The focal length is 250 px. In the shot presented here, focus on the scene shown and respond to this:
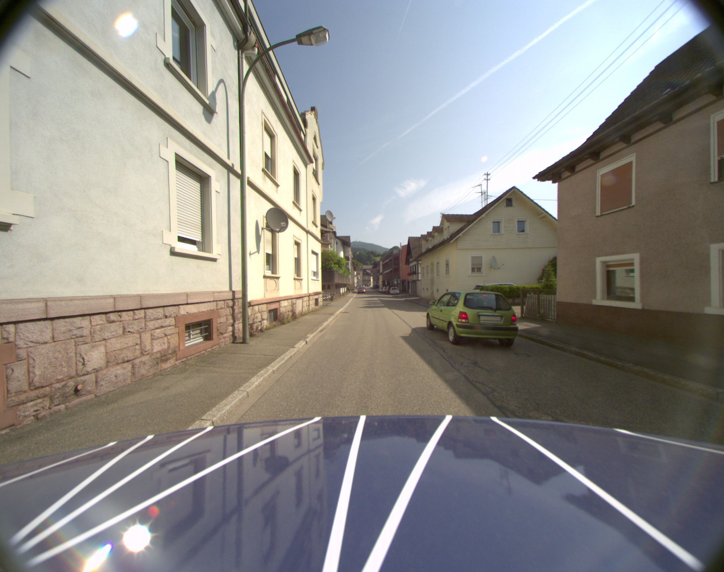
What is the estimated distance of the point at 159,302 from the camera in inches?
169

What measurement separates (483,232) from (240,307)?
18.8 metres

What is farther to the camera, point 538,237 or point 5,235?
point 538,237

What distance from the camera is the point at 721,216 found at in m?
5.11

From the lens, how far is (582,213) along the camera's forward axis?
830 centimetres

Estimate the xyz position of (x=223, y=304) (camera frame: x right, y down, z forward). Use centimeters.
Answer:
(-330, 36, 598)

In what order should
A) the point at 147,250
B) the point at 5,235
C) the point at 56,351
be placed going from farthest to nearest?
the point at 147,250
the point at 56,351
the point at 5,235

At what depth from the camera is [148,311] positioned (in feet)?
13.1

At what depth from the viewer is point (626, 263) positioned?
7066 mm

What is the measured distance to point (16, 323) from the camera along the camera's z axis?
250cm

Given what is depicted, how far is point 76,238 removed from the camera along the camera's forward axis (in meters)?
3.10

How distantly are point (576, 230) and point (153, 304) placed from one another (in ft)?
38.4

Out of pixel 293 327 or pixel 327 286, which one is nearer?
pixel 293 327

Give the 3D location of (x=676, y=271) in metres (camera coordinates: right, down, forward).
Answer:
(7.23, -0.41, 5.88)

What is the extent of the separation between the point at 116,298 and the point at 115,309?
177mm

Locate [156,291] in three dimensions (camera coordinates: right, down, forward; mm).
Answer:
(-3442, 41, 4222)

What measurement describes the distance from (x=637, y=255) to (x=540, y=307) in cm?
419

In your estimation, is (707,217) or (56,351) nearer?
(56,351)

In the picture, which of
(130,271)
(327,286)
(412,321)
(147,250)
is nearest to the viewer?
(130,271)

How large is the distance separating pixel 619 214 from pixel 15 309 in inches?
465

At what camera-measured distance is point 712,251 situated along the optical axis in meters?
5.26

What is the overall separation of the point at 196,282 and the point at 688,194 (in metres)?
10.8

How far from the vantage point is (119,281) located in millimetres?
3620
